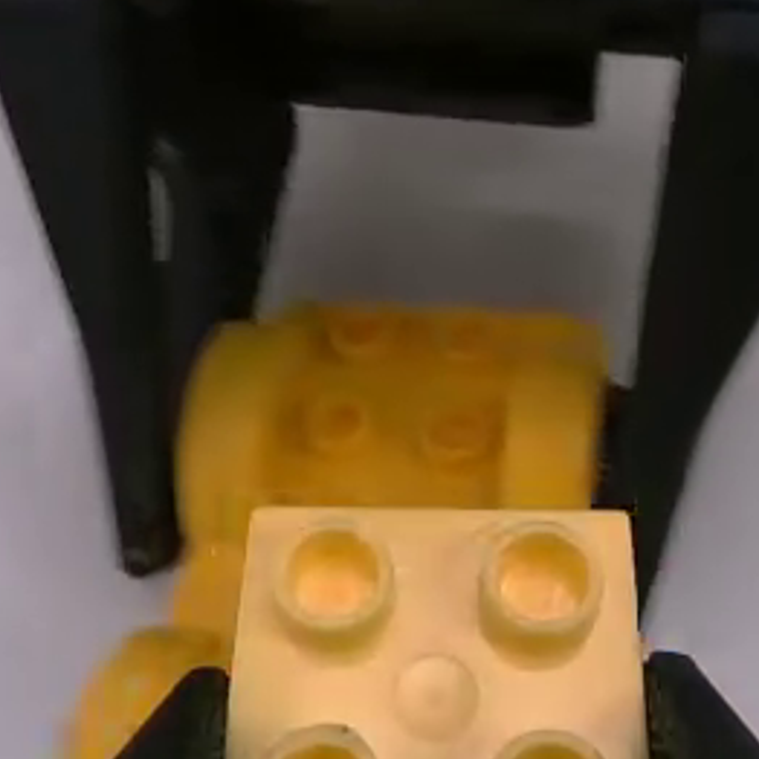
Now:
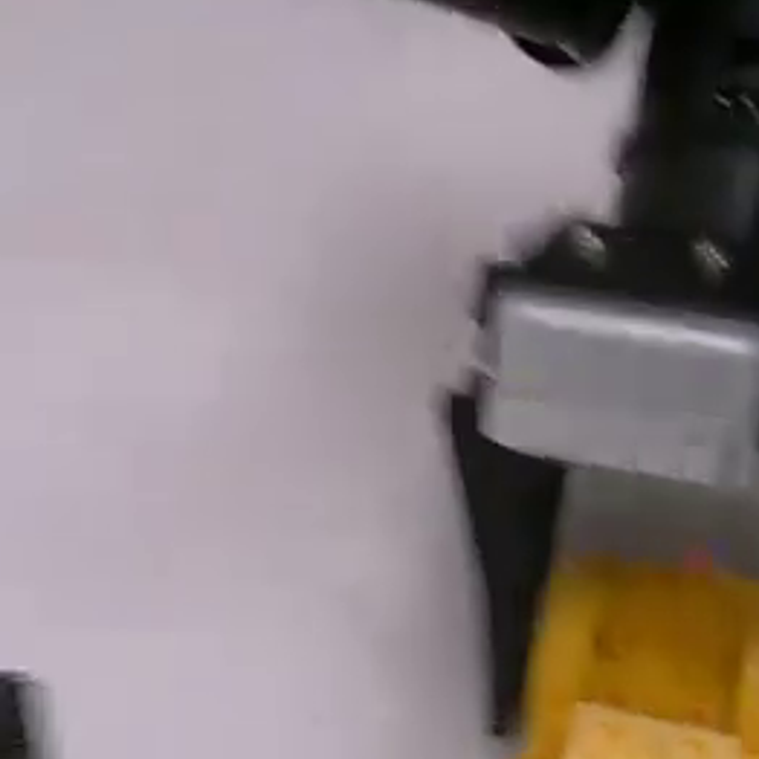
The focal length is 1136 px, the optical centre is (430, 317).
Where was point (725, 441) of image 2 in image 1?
moved
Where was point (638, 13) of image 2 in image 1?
moved
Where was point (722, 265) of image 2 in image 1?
moved
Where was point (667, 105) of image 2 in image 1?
moved
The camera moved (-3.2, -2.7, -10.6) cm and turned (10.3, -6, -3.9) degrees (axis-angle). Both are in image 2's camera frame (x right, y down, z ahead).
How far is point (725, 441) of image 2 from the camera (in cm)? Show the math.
In image 1: it moved, so can't triangulate
Estimated depth ~ 17.7 cm
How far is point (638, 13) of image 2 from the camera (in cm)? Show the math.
In image 1: it moved, so can't triangulate
Estimated depth ~ 21.8 cm
